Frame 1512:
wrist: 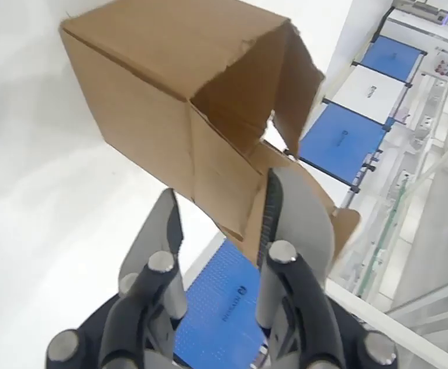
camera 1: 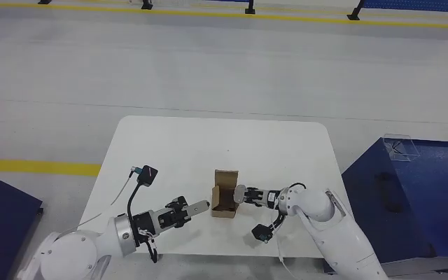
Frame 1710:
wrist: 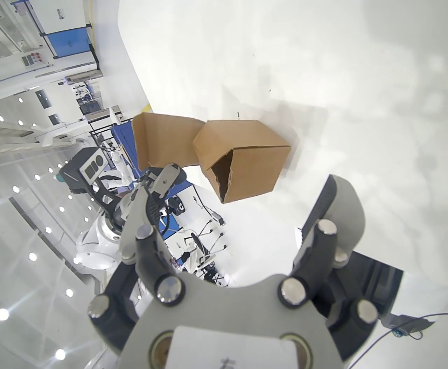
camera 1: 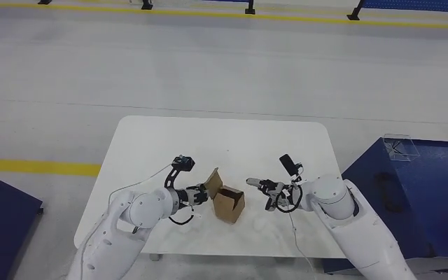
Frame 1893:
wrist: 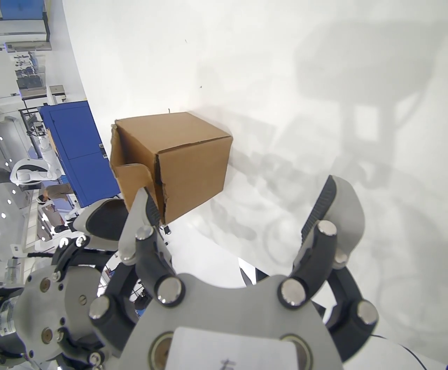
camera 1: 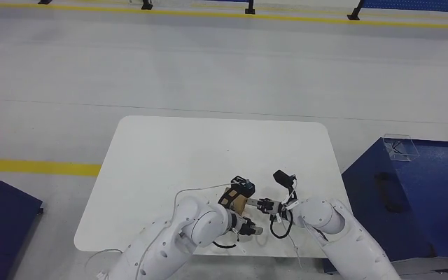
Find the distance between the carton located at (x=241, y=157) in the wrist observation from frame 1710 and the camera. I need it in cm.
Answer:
18.8 cm
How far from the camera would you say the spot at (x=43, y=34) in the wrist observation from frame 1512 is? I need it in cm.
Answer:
11.8 cm
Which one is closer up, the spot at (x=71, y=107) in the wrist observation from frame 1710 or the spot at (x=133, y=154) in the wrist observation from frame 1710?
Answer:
the spot at (x=133, y=154) in the wrist observation from frame 1710
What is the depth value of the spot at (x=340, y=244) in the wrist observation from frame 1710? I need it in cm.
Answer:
7.5 cm
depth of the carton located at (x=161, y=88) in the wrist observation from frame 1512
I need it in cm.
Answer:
11.0 cm
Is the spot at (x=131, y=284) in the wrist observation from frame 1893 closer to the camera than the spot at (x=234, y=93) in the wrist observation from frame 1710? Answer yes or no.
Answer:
yes
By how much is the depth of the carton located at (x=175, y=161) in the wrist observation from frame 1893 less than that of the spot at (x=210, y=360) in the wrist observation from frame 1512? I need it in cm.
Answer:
248.4 cm
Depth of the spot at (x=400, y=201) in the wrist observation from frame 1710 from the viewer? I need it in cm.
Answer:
15.8 cm
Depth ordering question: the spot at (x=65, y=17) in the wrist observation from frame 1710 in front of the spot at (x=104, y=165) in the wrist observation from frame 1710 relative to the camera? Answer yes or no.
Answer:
no
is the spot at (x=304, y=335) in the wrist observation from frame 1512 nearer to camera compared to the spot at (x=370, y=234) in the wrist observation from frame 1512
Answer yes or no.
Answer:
yes
